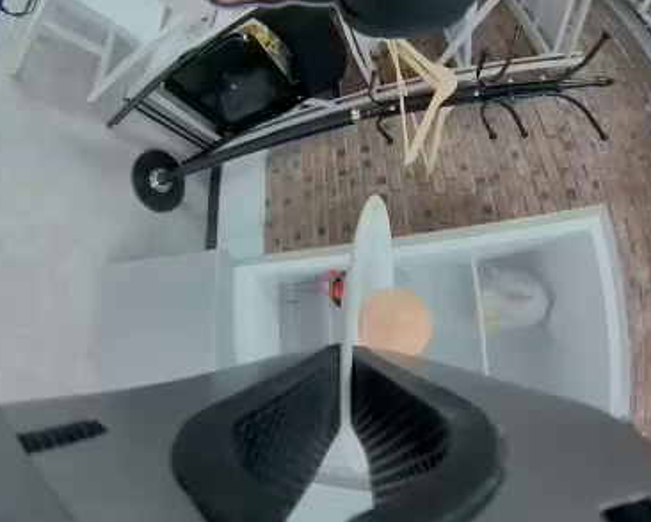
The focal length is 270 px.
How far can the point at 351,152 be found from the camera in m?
1.194

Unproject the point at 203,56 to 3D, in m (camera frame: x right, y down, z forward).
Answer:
(-0.445, -0.684, 0.738)

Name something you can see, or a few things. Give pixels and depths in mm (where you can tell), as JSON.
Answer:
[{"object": "fridge", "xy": [573, 303], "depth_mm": 447}, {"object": "egg", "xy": [397, 321]}, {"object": "plate", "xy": [367, 271]}]

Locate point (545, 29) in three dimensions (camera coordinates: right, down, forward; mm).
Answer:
(973, -1012, 690)

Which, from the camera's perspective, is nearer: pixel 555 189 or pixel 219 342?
pixel 219 342

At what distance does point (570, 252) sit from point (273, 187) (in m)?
1.278

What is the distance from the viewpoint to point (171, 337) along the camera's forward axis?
661 millimetres

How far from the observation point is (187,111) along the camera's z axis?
45.41 inches

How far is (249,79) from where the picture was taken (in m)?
0.889

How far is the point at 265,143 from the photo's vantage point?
2.912ft

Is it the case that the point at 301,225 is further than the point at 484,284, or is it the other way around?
the point at 301,225

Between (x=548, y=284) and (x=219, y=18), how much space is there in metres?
1.299

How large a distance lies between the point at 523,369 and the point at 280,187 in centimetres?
129.6

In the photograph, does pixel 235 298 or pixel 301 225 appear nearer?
pixel 235 298

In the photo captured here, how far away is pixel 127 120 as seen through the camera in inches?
39.75

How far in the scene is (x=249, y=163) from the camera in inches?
55.83

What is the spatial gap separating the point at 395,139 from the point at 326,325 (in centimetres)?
87.5

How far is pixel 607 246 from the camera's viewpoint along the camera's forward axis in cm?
34.0
